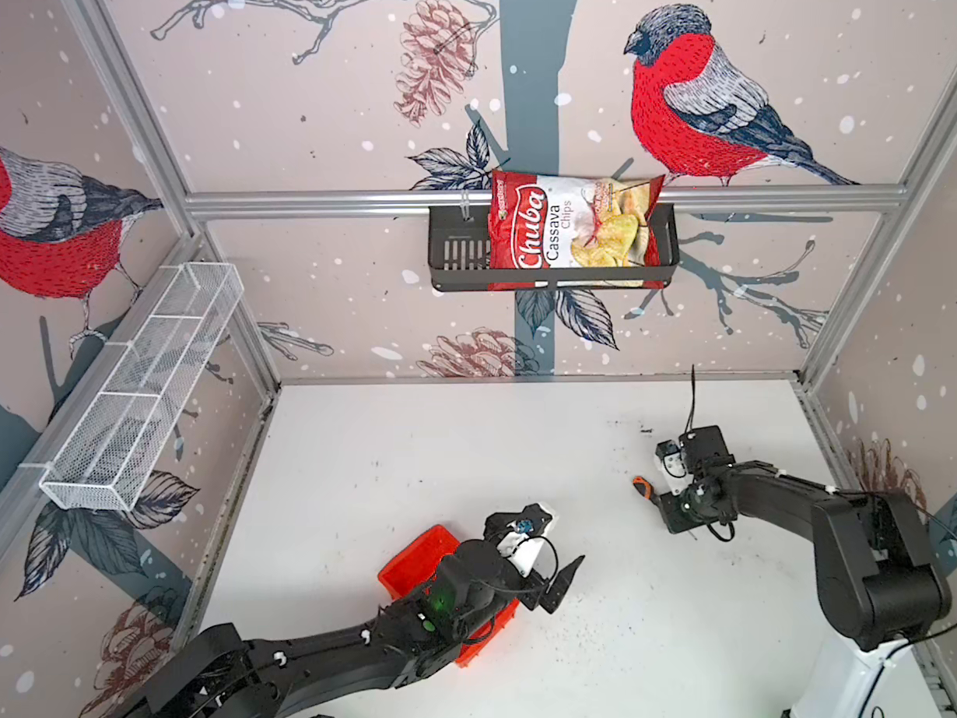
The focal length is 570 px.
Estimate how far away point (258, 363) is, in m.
1.21
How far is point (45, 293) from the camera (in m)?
0.70
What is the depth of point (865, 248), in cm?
102.6
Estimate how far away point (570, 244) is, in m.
0.90
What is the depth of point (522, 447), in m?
1.11
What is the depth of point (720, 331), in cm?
120.0
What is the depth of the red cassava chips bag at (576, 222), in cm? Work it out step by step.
Real span: about 13.5 cm
Endpoints: (575, 268), (577, 176)
Span in the image = sqrt((577 - 575)^2 + (268 - 176)^2) = 92 px
Distance = focal length * real span / span in the image = 570 * 13.5 / 92 = 83.6 cm
